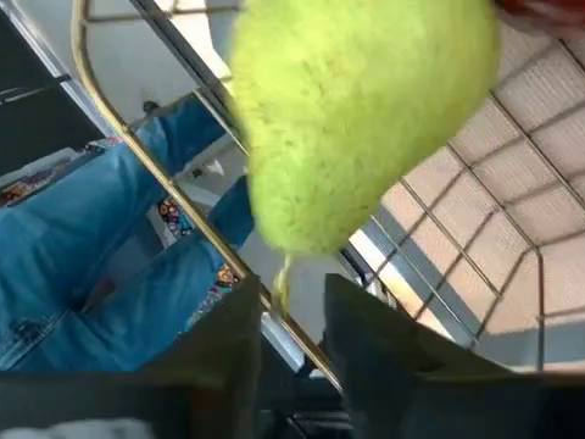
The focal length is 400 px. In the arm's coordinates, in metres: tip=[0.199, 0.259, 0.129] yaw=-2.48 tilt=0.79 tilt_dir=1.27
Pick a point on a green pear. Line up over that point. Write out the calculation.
Green pear: at (363, 73)
Where the gripper would land: (457, 110)
Error right in the picture ≈ -0.001 m
Error up in the picture ≈ 0.054 m
Picture right, in the arm's axes = (cos(yaw), sin(yaw)) = (cos(-2.48), sin(-2.48)) = (-0.789, -0.614)
Picture up, in the arm's axes = (-sin(yaw), cos(yaw)) = (0.614, -0.789)
Move = error right × picture right + error up × picture up = -0.001 × (-0.789, -0.614) + 0.054 × (0.614, -0.789) = (0.034, -0.042) m
New position = tip + move = (0.199, 0.259) + (0.034, -0.042) = (0.233, 0.217) m
Length of the move = √(0.034² + (-0.042)²) = 0.054 m
Lined up to begin with (within 0.02 m)? 0.054 ≥ 0.02, so no
